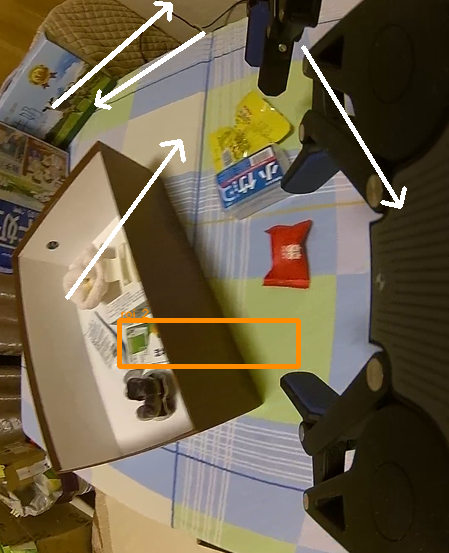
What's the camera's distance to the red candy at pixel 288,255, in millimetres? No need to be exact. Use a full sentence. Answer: Along the camera's viewing axis, the red candy at pixel 288,255 is 293 mm out.
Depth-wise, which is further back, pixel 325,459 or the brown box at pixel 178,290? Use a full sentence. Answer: Of the pair pixel 325,459 and the brown box at pixel 178,290, the one farther out is the brown box at pixel 178,290.
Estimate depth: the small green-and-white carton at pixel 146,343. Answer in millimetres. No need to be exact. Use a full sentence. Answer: Seen from the camera, the small green-and-white carton at pixel 146,343 lies at a depth of 350 mm.
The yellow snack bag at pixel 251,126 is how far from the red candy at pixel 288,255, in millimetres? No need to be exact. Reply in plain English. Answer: Straight-line distance, the red candy at pixel 288,255 to the yellow snack bag at pixel 251,126: 164 mm.
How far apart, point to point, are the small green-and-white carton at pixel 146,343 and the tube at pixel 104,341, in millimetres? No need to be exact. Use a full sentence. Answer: The small green-and-white carton at pixel 146,343 and the tube at pixel 104,341 are 108 mm apart.
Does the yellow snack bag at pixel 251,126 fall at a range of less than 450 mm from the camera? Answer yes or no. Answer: yes
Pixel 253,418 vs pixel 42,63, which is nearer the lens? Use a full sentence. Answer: For pixel 253,418 versus pixel 42,63, closer to the camera is pixel 253,418.
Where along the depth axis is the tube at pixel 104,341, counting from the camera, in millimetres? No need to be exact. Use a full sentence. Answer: The camera depth at the tube at pixel 104,341 is 419 mm.
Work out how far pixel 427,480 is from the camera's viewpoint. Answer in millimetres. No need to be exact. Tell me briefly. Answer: Pixel 427,480 sits 39 mm from the camera.
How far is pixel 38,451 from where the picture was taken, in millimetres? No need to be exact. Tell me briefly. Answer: The camera is separated from pixel 38,451 by 841 mm.
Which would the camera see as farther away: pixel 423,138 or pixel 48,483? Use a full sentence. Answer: Of pixel 423,138 and pixel 48,483, the camera is farther from pixel 48,483.
